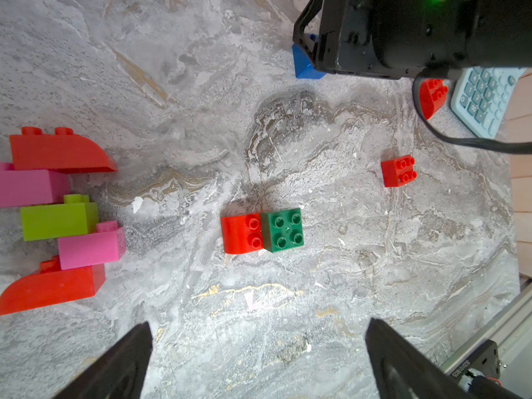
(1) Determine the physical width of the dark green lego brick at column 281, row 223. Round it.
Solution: 4 cm.
